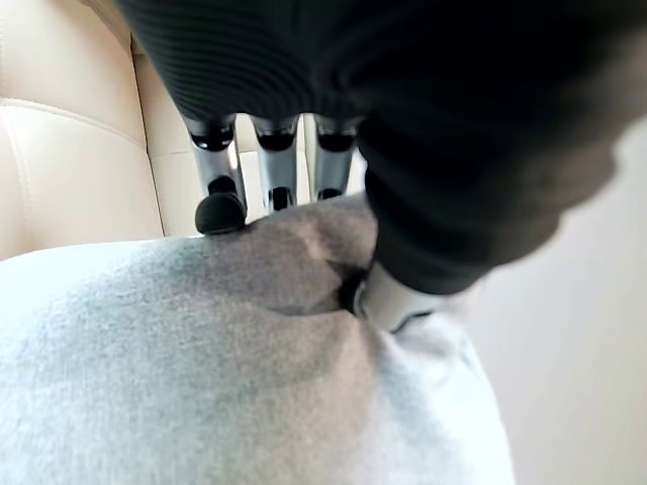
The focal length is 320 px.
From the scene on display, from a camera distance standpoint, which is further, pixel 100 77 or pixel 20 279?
pixel 100 77

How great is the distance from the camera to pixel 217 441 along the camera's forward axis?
0.085 meters

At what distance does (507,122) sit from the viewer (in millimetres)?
45

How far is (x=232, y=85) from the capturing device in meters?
0.068

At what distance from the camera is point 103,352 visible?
9.6cm

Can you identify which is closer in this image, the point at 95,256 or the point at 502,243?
the point at 502,243

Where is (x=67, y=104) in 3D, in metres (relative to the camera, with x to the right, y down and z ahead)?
(-0.338, -0.201, 0.410)

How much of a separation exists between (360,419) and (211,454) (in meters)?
0.042

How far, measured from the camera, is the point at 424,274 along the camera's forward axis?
76 millimetres

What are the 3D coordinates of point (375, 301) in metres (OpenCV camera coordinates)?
(0.014, 0.013, 0.099)

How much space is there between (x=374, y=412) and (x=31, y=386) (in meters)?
0.099

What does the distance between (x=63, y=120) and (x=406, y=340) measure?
51.1 centimetres

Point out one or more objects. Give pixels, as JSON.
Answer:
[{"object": "grey cushion", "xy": [201, 383]}]

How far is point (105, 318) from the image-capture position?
0.099 m

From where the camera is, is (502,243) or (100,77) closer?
(502,243)

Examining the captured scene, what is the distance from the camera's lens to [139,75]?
1.852ft

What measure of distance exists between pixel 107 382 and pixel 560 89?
0.122 metres

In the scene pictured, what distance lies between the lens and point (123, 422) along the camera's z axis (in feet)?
0.292
